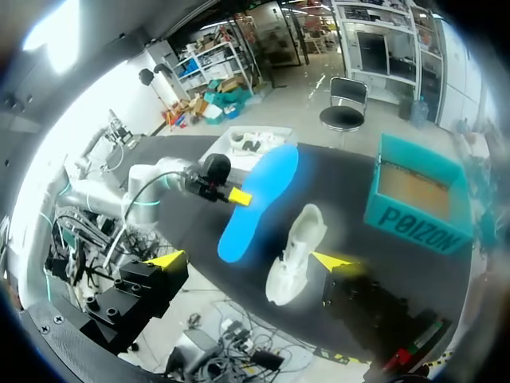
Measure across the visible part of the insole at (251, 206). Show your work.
Physical size ≈ 26.3 cm
Edges: (219, 256), (291, 145)
Size in pixels = √((291 − 219)² + (256 − 145)²) = 132 px
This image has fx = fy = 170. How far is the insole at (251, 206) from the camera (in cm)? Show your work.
Depth = focal length × physical size / size in pixels = 170 × 26.3 / 132 = 33.9 cm
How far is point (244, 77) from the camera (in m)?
2.882
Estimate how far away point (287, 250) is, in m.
0.405
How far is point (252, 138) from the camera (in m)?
0.755
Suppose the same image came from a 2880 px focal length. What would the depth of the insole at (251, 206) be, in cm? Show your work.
Depth = focal length × physical size / size in pixels = 2880 × 26.3 / 132 = 573.8 cm
